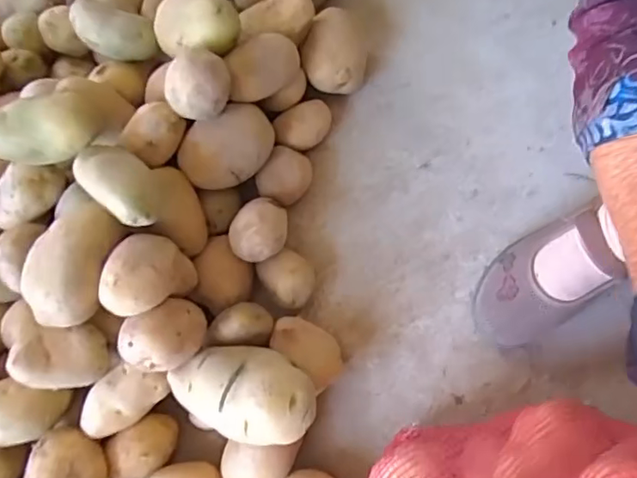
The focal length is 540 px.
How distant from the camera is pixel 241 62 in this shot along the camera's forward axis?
0.535 metres

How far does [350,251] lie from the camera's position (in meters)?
0.600

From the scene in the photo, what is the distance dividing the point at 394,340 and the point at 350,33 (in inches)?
13.43

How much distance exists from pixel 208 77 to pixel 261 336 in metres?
0.243

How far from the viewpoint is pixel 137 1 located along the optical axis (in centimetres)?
65.0

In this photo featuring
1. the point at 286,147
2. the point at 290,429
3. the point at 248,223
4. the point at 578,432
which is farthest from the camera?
the point at 286,147

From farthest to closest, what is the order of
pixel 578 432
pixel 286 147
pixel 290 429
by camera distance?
pixel 286 147 > pixel 290 429 > pixel 578 432

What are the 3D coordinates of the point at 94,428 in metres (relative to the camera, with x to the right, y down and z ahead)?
(-0.198, 0.170, 0.519)

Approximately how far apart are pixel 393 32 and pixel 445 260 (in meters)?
0.286

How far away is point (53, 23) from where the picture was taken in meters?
0.629

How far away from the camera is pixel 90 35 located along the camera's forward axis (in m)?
0.556

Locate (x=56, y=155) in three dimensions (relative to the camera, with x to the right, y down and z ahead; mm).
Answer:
(-224, -73, 507)

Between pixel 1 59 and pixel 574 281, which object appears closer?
pixel 574 281

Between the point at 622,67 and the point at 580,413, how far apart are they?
0.989ft

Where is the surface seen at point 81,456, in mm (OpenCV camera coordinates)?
(-206, 192, 512)

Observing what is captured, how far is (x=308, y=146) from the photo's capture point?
0.610 metres

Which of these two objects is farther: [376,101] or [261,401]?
[376,101]

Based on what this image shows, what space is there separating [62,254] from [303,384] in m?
0.226

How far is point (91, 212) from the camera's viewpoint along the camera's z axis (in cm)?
49.1

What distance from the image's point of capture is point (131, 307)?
471mm

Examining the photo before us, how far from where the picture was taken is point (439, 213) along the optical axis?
593 mm

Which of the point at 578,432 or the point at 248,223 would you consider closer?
the point at 578,432

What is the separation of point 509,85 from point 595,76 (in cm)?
39.7
